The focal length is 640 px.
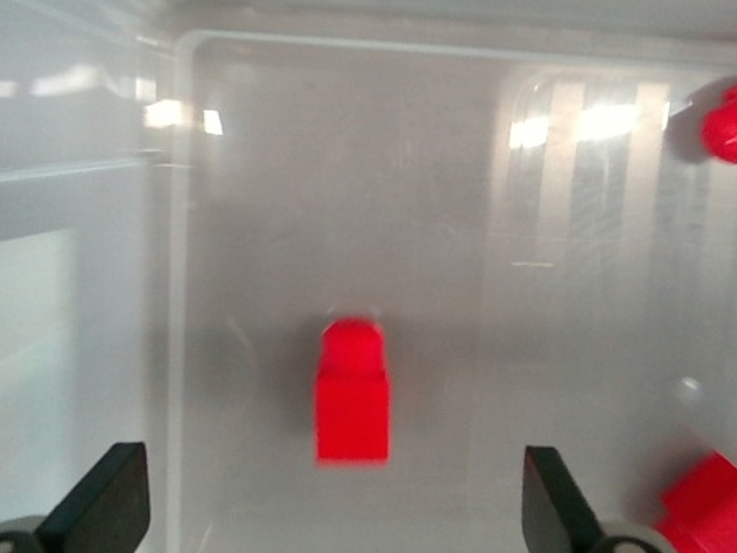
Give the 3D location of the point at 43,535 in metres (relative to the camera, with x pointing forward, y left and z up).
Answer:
(0.118, 0.059, -0.047)

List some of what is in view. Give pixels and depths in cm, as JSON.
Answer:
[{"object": "red block", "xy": [354, 392], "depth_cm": 26.7}]

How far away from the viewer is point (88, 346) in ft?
0.99

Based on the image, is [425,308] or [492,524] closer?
[425,308]

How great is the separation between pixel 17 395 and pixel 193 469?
0.09 metres

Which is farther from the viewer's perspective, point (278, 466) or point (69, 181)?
point (278, 466)

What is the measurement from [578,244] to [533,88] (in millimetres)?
75

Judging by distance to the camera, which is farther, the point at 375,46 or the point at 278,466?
the point at 278,466

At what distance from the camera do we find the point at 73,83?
277 millimetres

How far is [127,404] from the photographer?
308 mm

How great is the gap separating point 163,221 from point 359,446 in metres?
0.13

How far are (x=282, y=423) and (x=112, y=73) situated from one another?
0.18 metres

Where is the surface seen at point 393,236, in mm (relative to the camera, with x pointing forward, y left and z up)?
(292, -12, 19)

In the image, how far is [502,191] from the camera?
29.0 cm

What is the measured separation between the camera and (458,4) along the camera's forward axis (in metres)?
0.25

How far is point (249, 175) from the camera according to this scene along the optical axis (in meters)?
0.28

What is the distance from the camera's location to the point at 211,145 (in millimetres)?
282

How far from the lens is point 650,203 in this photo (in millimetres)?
293
